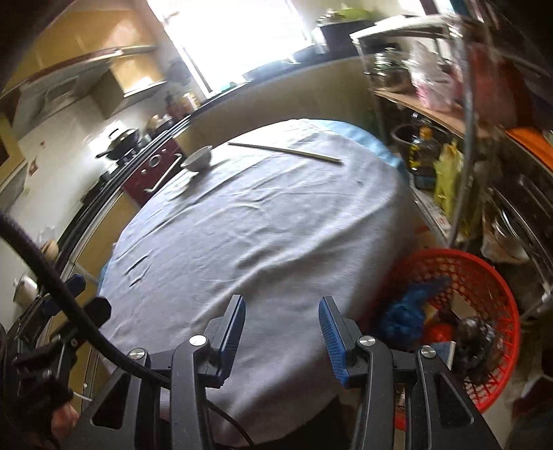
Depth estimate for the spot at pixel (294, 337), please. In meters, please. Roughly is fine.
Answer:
~0.20 m
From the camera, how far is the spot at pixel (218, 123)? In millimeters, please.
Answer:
~1426 mm
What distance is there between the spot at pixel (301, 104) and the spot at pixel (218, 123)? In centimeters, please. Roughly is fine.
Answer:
~65 cm
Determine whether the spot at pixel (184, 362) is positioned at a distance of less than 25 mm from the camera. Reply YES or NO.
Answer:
NO
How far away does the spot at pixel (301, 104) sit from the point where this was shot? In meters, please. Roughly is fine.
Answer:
~1.30 m
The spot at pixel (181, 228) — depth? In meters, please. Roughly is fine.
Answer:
~0.45 m
